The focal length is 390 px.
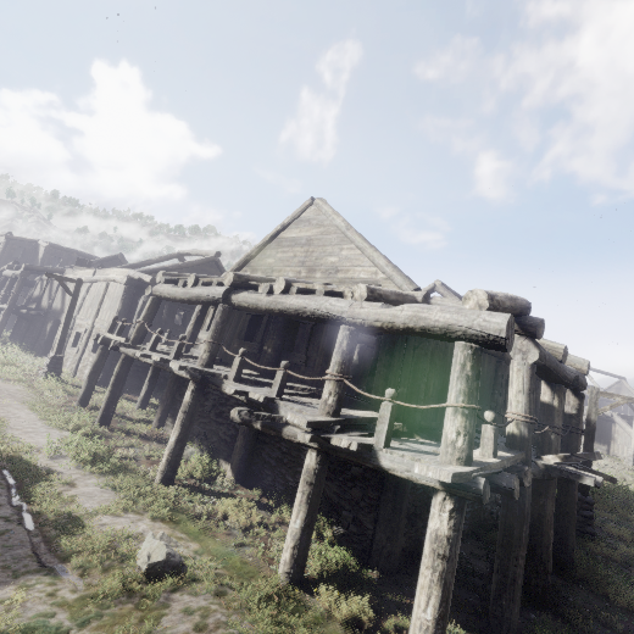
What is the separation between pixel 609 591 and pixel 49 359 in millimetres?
20530

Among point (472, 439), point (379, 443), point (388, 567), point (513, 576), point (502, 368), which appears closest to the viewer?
point (472, 439)

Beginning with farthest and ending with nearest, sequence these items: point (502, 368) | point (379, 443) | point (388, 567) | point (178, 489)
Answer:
point (502, 368)
point (178, 489)
point (388, 567)
point (379, 443)

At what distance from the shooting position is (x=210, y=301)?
428 inches

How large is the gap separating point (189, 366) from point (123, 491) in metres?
2.95

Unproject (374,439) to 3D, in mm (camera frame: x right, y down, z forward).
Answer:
(925, 1959, 6457)

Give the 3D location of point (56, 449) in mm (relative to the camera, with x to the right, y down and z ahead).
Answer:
(-6226, 3144, 9316)

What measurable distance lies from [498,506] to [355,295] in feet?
30.5

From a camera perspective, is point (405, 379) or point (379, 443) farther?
point (405, 379)

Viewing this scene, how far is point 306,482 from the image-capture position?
707 cm

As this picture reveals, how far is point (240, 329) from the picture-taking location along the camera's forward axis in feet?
43.5

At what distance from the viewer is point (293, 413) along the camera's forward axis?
6838 millimetres

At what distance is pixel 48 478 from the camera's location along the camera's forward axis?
803cm

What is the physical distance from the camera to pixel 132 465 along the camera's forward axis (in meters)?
10.2

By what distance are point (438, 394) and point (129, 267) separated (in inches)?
840

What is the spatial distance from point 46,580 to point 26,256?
3635 cm

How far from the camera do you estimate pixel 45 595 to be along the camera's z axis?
508cm

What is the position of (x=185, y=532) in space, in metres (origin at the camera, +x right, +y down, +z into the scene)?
(-2.46, 4.00, 7.46)

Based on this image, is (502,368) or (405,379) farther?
(502,368)

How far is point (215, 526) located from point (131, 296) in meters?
14.4

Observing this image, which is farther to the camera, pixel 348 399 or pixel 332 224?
pixel 332 224

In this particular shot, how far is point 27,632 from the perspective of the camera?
4.47 meters

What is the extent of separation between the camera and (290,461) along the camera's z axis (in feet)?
34.1
